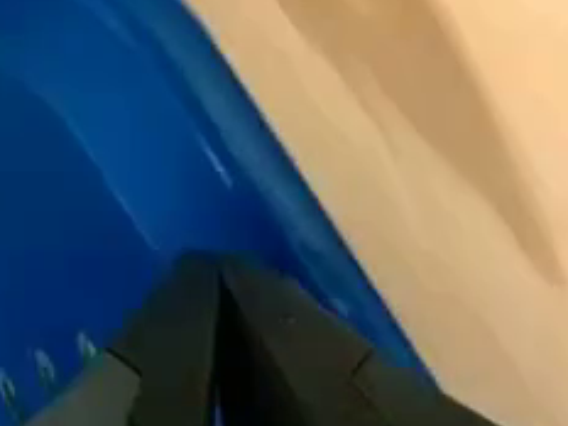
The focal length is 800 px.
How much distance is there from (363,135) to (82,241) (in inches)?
2.11

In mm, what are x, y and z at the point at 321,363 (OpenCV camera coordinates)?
(3, 13, 74)

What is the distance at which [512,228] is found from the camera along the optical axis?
0.515ft

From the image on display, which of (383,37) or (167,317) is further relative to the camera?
(383,37)

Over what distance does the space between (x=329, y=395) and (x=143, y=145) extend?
63 millimetres

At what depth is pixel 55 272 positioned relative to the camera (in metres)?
0.124

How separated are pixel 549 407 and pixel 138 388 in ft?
0.378

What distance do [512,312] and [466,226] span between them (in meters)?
0.019

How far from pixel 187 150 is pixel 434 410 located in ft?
0.201

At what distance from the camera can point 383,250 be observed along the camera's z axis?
5.79 inches

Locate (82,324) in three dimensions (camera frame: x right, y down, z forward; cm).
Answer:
(-3.3, 1.8, 12.5)

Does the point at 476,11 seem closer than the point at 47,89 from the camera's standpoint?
No

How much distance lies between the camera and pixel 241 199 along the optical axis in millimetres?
117

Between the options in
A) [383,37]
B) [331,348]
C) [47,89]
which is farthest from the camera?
[383,37]

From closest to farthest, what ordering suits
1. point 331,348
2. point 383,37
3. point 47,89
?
point 331,348, point 47,89, point 383,37

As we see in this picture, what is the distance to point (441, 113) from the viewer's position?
149 mm

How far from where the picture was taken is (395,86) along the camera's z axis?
146 millimetres

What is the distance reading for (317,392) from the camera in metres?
0.069

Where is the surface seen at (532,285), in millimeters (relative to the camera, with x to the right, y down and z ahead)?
(45, 13, 160)

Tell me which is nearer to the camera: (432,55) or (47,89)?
(47,89)

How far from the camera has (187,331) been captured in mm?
78

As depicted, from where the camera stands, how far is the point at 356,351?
3.05 inches

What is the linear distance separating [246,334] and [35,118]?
58mm
